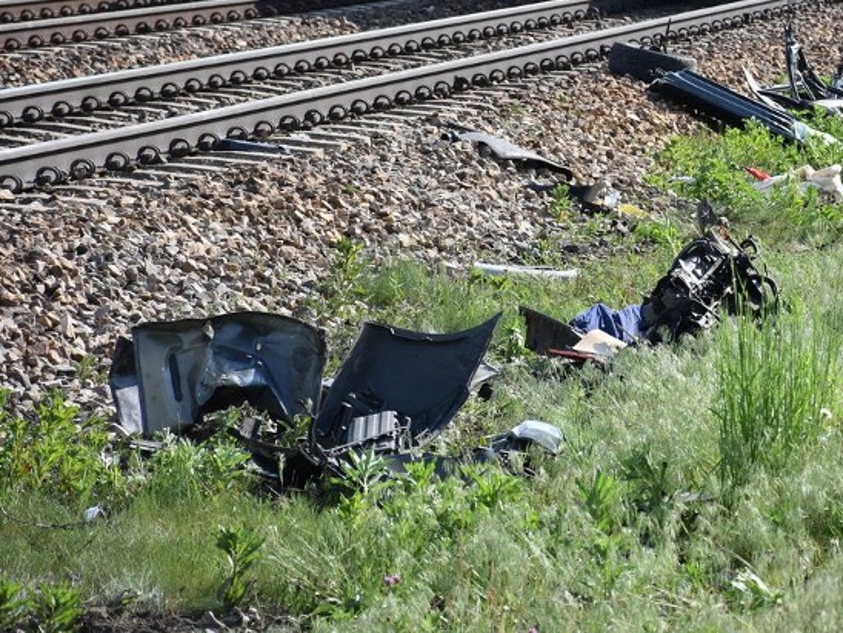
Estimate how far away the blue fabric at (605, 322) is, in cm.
1451.6
